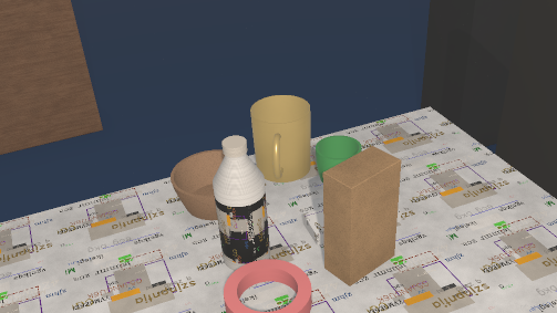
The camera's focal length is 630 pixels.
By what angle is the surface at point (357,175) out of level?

Around 0°.

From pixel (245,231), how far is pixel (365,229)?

Around 6.0 inches.

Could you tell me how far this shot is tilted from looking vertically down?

Around 57°.

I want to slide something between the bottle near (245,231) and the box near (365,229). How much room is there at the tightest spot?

Around 3.0 inches.

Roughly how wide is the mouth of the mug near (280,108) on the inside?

Around 3.6 inches.

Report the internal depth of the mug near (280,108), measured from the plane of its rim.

Around 4.2 inches.

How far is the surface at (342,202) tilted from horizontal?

Around 90°.

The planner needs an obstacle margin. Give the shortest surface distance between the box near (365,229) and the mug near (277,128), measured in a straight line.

Around 6.5 inches.

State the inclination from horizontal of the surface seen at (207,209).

Around 73°.

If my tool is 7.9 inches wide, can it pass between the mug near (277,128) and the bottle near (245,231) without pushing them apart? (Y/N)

N.

